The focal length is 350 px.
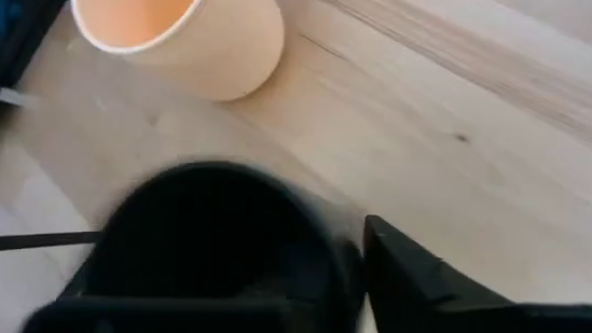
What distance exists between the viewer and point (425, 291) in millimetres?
60

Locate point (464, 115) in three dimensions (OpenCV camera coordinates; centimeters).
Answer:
(9.6, -2.9, 19.4)

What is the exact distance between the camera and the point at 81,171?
0.305 metres

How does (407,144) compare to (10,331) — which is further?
(10,331)

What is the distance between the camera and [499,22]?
19.5 centimetres

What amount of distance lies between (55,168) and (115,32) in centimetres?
18.6

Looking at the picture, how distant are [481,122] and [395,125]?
0.048 meters

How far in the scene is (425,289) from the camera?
6.0 cm

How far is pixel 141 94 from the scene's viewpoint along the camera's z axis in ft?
0.963

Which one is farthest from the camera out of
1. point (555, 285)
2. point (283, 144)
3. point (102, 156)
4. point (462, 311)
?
point (102, 156)

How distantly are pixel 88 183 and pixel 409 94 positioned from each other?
263 mm

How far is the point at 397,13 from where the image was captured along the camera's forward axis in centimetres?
22.1

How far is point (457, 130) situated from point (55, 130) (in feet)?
1.101

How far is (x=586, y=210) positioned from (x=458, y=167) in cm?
6.3

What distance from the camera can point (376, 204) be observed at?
205 millimetres

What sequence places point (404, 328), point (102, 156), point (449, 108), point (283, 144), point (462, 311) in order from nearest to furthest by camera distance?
point (462, 311) → point (404, 328) → point (449, 108) → point (283, 144) → point (102, 156)

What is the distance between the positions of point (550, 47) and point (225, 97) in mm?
194

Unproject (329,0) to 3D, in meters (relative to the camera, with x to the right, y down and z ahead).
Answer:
(0.023, -0.115, 0.241)

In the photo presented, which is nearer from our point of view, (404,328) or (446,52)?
(404,328)

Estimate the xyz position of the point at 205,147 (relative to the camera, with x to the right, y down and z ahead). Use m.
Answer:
(-0.066, -0.014, 0.260)

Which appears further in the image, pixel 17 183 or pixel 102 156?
pixel 17 183

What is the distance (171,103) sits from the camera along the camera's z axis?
0.916ft

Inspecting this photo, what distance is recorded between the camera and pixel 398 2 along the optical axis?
0.222 m
